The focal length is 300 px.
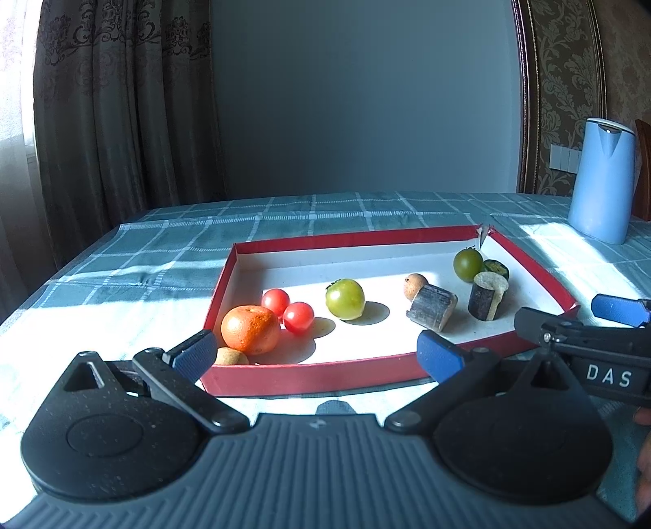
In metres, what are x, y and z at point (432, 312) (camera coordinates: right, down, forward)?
(0.091, 0.043, 0.224)

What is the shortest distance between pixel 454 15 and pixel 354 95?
0.533m

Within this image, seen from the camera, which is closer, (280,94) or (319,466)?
(319,466)

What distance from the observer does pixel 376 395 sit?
18.5cm

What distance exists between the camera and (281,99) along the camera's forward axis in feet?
3.611

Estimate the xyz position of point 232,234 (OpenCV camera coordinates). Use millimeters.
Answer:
(-130, -36, 455)

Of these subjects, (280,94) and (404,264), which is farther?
(280,94)

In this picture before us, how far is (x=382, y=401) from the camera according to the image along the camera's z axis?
0.594 feet

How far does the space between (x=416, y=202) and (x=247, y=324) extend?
47.0cm

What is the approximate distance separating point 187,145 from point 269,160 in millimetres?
352

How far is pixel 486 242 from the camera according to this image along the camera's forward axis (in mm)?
353

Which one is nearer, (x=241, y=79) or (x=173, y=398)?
(x=173, y=398)

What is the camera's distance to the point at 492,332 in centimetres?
22.7

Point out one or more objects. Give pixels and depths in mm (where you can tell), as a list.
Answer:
- pale green tomato (345, 299): 247 mm
- shallow red tray (309, 381): 179 mm
- darker green tomato (468, 263): 288 mm
- small brown fruit (231, 357): 190 mm
- orange (250, 330): 203 mm
- small tan fruit (415, 285)

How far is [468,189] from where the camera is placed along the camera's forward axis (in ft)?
3.432

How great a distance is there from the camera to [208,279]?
13.14 inches

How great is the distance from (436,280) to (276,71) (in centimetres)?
111.6

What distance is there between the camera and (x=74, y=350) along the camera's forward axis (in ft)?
0.696
